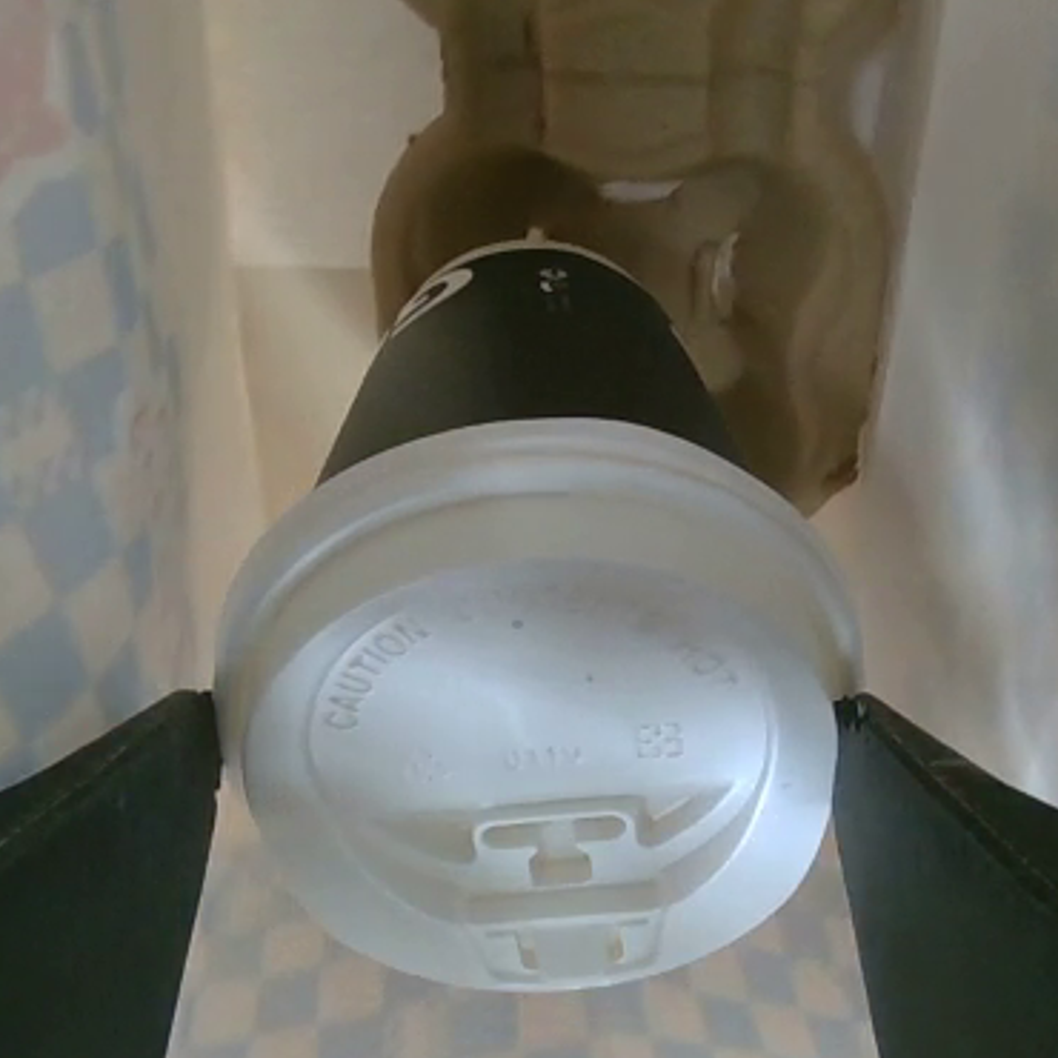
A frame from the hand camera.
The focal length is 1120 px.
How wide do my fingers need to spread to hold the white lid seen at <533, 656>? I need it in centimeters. 7 centimeters
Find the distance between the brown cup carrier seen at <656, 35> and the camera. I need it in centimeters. 22 centimeters
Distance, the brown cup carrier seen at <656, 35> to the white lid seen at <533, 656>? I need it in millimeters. 147 millimeters
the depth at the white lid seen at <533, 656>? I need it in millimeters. 129 millimeters
